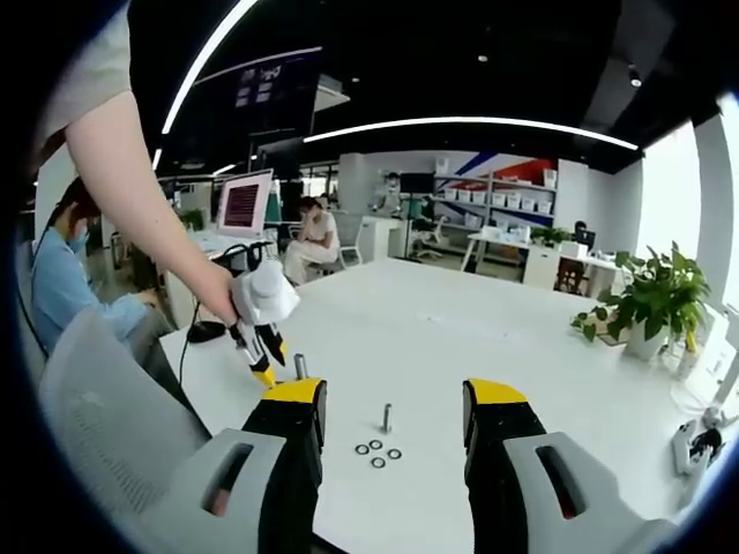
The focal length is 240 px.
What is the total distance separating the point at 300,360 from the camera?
1.186 ft

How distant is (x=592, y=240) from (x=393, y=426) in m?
3.610

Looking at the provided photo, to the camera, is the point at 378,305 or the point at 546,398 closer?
the point at 546,398

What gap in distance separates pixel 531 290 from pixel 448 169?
469.6 cm

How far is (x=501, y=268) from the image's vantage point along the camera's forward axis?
412.2cm

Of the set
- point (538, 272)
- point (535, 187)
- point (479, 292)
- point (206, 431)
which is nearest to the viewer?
point (206, 431)

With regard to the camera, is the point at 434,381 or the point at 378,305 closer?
the point at 434,381

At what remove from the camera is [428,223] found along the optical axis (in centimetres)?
450.7

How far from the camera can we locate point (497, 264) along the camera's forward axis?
430.4 cm

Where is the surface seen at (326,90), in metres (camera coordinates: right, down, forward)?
(-0.757, -2.297, 2.336)

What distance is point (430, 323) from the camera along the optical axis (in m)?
0.642

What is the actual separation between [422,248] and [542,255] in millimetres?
2434

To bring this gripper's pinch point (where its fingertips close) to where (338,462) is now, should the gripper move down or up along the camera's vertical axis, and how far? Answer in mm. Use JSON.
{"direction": "down", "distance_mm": 186}

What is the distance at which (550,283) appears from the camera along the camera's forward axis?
2375 millimetres

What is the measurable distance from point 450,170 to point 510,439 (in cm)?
557.3

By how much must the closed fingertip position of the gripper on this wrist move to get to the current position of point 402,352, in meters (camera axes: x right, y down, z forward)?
(0.022, 0.112, 0.379)

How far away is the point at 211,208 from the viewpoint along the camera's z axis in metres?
3.718

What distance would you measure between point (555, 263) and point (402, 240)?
8.226 ft

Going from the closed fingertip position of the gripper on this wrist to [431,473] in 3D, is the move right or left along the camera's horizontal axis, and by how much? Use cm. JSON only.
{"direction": "right", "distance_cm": 4.4}

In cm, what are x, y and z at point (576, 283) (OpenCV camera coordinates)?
(276.4, 12.3, 277.7)

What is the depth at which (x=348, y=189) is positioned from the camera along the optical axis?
5.808m

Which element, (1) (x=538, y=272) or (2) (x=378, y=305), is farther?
(1) (x=538, y=272)

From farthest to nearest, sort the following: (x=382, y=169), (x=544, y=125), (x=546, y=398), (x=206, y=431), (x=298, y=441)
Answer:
(x=382, y=169) > (x=544, y=125) > (x=546, y=398) > (x=206, y=431) > (x=298, y=441)

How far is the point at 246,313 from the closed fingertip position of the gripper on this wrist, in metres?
0.224

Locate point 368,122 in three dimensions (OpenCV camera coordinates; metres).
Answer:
(-0.329, -2.765, 3.823)

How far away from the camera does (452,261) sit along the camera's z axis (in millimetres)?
4397

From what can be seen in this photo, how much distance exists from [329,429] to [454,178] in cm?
536.8
